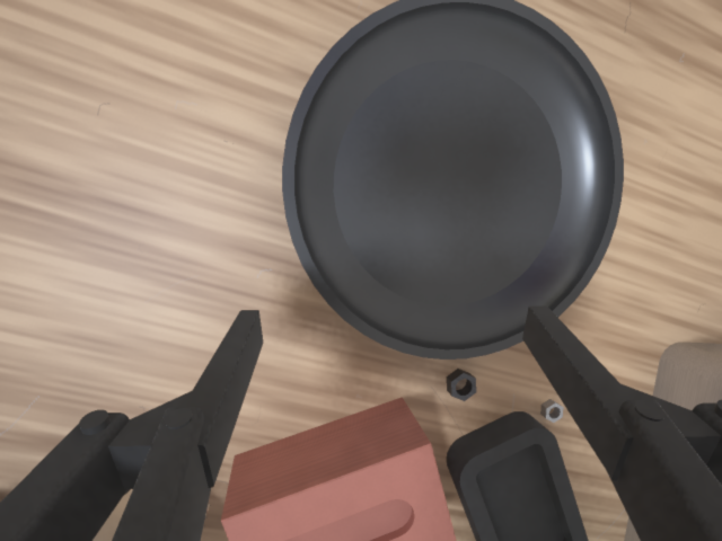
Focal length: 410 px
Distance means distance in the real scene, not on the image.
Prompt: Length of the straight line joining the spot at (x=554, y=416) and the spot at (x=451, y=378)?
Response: 6.4 cm

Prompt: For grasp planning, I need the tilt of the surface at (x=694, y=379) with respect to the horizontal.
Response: 90 degrees

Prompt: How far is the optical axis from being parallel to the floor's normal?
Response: 13 degrees

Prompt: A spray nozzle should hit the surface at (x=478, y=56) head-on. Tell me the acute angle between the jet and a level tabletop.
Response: 69 degrees

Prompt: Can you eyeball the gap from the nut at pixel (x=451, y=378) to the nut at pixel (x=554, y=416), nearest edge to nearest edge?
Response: 4.2 cm

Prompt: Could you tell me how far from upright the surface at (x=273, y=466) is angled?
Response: 0 degrees

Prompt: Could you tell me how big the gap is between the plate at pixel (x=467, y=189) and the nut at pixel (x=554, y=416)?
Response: 4.9 cm

